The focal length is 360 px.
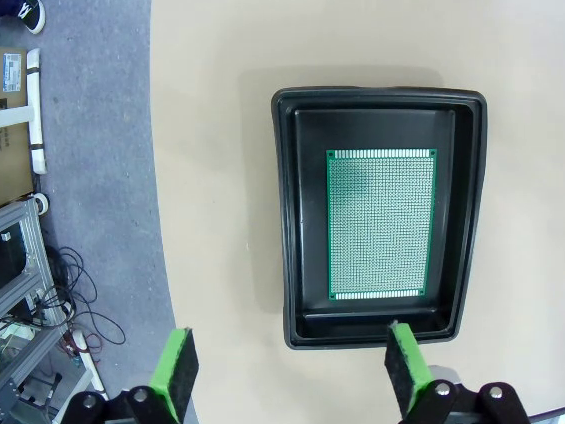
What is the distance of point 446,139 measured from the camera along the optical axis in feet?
0.769

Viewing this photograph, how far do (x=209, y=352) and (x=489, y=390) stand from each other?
0.887ft

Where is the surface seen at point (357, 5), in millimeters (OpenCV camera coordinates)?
(50, -140, 211)

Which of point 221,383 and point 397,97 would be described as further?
point 221,383

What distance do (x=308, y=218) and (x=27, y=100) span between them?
4.288 ft

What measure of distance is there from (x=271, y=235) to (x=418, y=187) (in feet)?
0.375

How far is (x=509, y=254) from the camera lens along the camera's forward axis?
26.0 centimetres

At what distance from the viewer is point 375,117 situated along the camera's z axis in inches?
9.19

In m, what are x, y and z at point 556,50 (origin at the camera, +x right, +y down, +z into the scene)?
(0.214, -0.130, 0.202)

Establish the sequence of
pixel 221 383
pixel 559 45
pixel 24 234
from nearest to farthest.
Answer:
pixel 559 45 → pixel 221 383 → pixel 24 234

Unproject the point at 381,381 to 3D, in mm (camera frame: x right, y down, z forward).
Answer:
(95, 163, 310)

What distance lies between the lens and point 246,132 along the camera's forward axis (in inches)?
9.66

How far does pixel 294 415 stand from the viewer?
0.332 m

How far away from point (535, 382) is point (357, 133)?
351 millimetres

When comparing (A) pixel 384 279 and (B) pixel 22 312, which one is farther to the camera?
(B) pixel 22 312

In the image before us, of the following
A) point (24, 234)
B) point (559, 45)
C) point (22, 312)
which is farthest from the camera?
point (22, 312)

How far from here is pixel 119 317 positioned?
1.383 meters

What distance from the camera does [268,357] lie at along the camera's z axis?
1.008 feet

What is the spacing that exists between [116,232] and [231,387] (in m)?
1.086

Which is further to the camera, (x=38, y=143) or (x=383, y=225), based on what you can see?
(x=38, y=143)

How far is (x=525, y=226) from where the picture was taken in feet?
0.823

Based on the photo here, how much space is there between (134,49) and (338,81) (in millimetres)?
1040

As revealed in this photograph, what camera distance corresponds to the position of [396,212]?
0.835 ft
